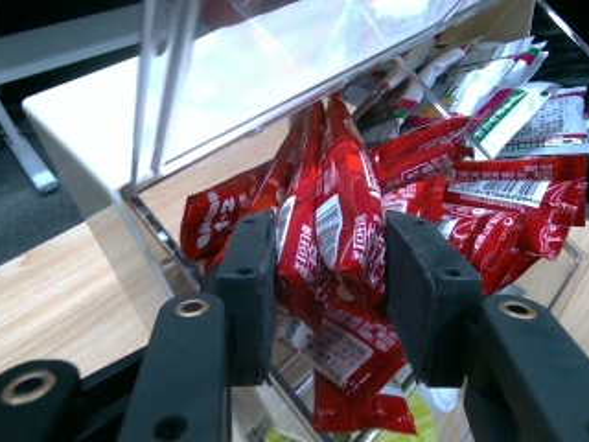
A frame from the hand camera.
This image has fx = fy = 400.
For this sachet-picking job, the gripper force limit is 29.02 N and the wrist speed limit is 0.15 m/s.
[request] How far into the scene is point (464, 140), counting from the camera? Use cm.
[reply] roughly 14.9 cm
[request] Distance of point (418, 293) from the lens? Use cm.
[reply] roughly 7.6 cm
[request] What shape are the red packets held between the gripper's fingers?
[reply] Long, narrow sticks
[request] Measure how far point (175, 271) and the red glossy foil stick sachets at (343, 212) are from each other. Use cm.
[reply] roughly 4.8 cm
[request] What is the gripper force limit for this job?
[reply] 29.02 N
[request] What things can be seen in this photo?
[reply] Red stick sachets, other mostly white packets, a clear plastic container, a wood-look surface and black gripper fingers are in view.
[request] What's the camera depth reading for the red glossy foil stick sachets at (343, 212)? Use cm.
[reply] roughly 10.0 cm
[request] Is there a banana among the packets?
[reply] No, there is no banana among the packets.
